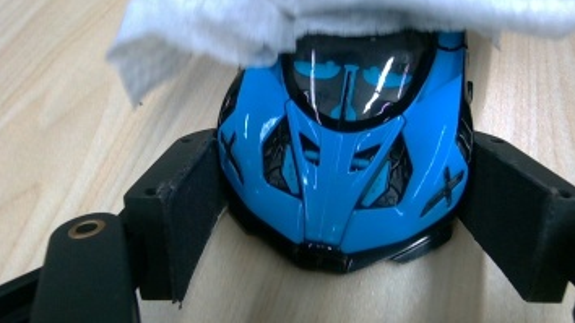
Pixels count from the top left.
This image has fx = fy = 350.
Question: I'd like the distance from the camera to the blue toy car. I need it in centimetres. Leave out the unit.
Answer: 8.3

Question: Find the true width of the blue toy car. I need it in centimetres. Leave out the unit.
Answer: 5.9

